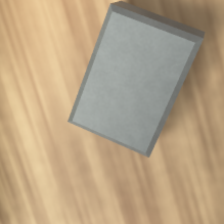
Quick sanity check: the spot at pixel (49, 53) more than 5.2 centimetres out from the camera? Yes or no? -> yes
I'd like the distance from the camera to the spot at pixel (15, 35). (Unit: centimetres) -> 12.6 centimetres
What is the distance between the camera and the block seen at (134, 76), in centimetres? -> 10.7 centimetres
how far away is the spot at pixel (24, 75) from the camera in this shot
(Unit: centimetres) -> 12.9 centimetres
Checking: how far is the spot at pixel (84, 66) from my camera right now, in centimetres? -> 12.5 centimetres
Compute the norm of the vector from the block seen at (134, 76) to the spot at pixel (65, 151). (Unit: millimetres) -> 37 millimetres
